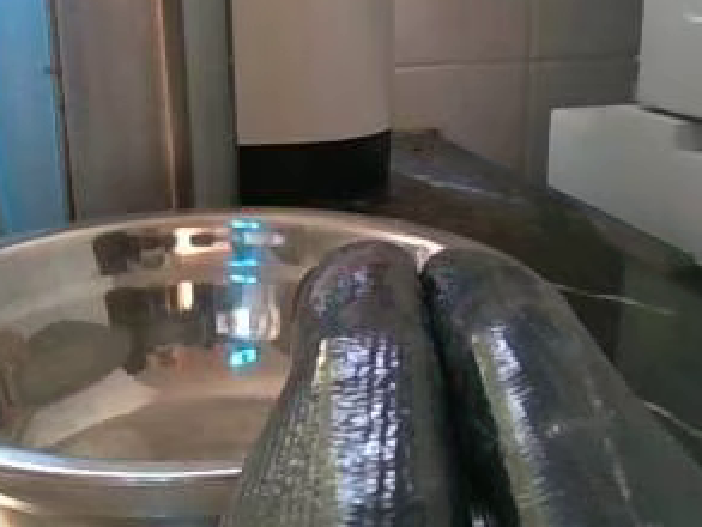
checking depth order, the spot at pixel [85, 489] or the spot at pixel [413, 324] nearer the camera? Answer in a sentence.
For the spot at pixel [85, 489] versus the spot at pixel [413, 324], closer to the camera is the spot at pixel [413, 324].
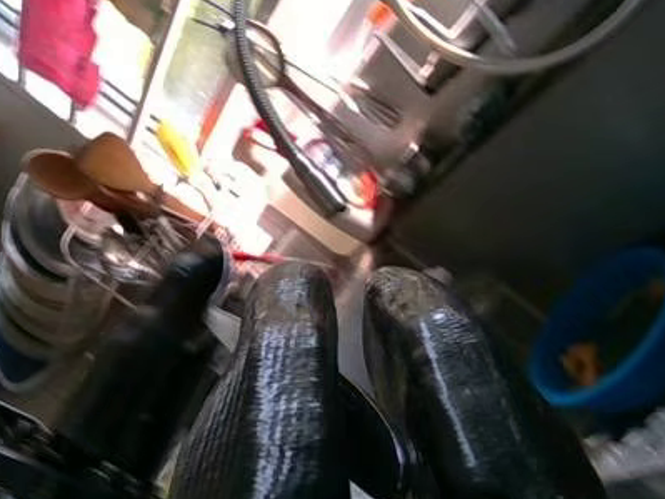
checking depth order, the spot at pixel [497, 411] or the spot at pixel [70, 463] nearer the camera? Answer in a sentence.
For the spot at pixel [497, 411] versus the spot at pixel [70, 463], closer to the camera is the spot at pixel [497, 411].
